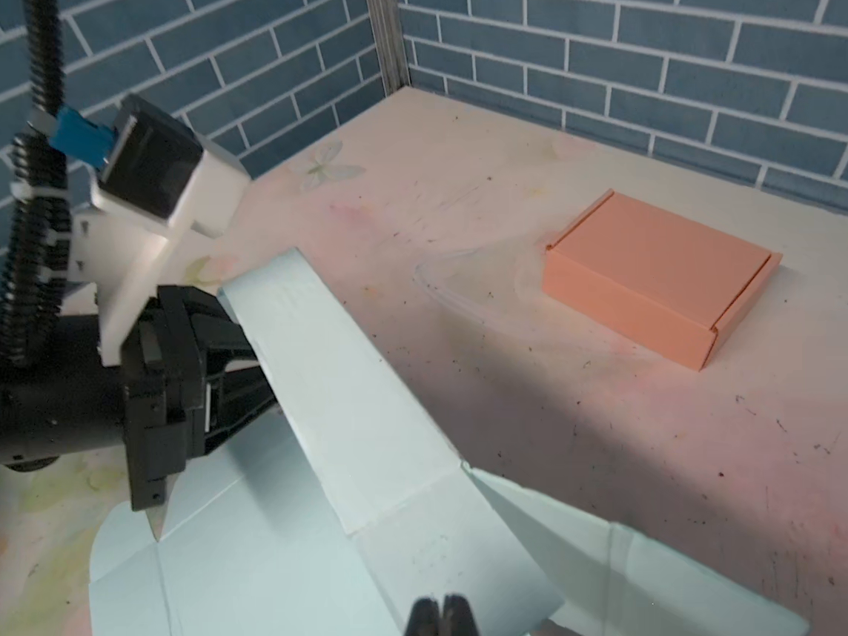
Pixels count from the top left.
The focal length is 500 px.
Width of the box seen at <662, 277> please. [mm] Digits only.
155

